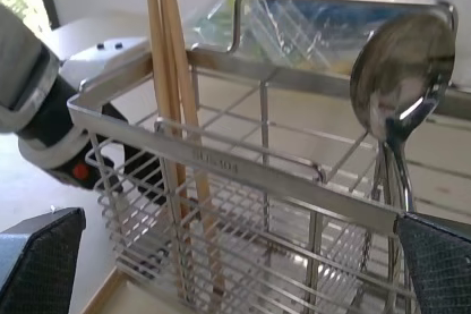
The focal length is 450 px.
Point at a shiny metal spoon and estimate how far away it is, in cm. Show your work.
Location: (404, 66)
Edges: (351, 93), (428, 114)
Size in the image = sqrt((428 - 351)**2 + (114 - 93)**2) = 80 px
True size ~ 3.4 cm
Distance = focal length * true size / size in the image = 450 * 3.4 / 80 = 19.1 cm
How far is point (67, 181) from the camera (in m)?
0.344
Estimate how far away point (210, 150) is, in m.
0.182
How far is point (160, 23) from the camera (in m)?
0.279
